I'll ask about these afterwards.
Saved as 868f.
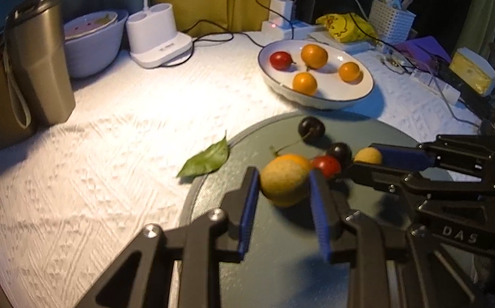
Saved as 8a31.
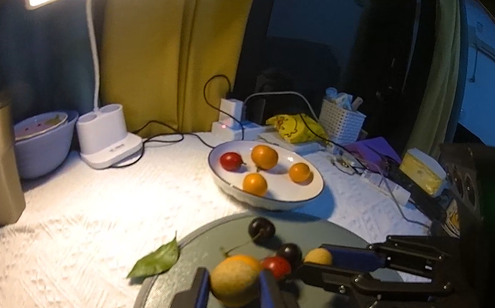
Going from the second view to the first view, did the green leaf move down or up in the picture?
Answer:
Up
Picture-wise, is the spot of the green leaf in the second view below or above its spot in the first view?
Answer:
Below
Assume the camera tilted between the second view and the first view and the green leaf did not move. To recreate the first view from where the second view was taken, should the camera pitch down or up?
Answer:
Down
